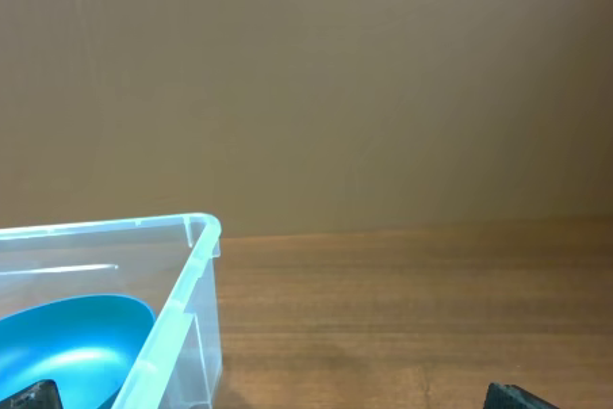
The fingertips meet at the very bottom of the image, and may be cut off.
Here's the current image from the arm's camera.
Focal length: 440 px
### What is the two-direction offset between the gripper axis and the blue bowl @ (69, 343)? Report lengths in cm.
Left: 18.5 cm, down: 16.3 cm.

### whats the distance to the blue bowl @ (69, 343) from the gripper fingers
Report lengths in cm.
33.8 cm.

